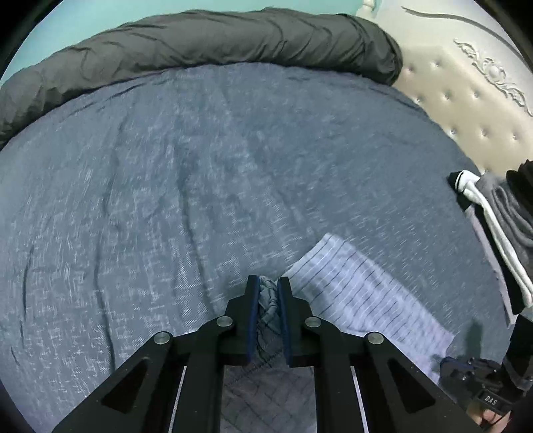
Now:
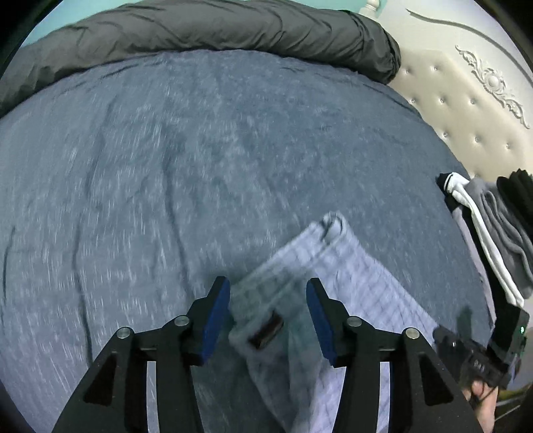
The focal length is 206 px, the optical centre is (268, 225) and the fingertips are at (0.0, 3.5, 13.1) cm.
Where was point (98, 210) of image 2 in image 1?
[117, 229]
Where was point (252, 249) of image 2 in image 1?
[269, 263]
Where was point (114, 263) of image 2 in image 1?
[135, 280]
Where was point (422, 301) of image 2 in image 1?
[437, 305]
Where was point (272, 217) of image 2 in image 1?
[287, 231]
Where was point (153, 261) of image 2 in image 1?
[173, 278]
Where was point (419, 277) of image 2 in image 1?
[433, 281]
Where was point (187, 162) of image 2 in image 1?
[202, 180]
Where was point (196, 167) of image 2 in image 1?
[211, 185]
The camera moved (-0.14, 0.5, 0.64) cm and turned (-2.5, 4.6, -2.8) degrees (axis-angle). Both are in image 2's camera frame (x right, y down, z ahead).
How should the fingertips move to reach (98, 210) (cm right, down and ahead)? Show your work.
In image 1: (117, 229)
Lens distortion: too large to triangulate
Depth by eye: about 15.4 cm
Right of the camera: about -17.2 cm
Down from the camera: about -1.5 cm
From the fingertips = (right, down, depth) - fingertips = (-17.2, -1.5, 15.4) - (0.0, 3.5, 13.1) = (-17.2, -5.0, 2.3) cm
Between the fingers? no
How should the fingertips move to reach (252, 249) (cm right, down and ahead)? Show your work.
In image 1: (269, 263)
Lens distortion: small
Without the rotation = (269, 263) rotated by (2.5, -4.6, 2.8) degrees = (251, 253)
Shift in y = 253 - 249 = 4 px, too small to triangulate
Depth by eye: about 18.4 cm
Right of the camera = (x - centre x) * depth / focal length = (252 - 268) * 18.4 / 206 = -1.4 cm
Down from the camera = (y - centre y) * depth / focal length = (249 - 225) * 18.4 / 206 = 2.1 cm
From the fingertips = (right, down, depth) - fingertips = (-1.4, 2.1, 18.4) - (0.0, 3.5, 13.1) = (-1.4, -1.4, 5.3) cm
Between the fingers? no
